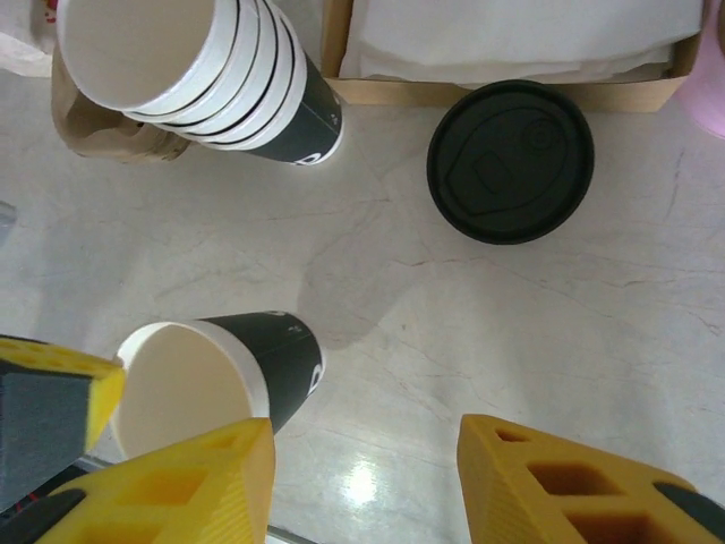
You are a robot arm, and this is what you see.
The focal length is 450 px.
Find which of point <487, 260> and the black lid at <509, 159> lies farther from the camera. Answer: point <487, 260>
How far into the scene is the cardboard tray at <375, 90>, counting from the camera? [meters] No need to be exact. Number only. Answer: 0.30
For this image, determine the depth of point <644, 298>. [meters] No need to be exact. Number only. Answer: 0.28
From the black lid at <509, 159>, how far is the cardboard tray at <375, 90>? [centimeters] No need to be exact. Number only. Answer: 12
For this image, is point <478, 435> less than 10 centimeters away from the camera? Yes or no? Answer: yes
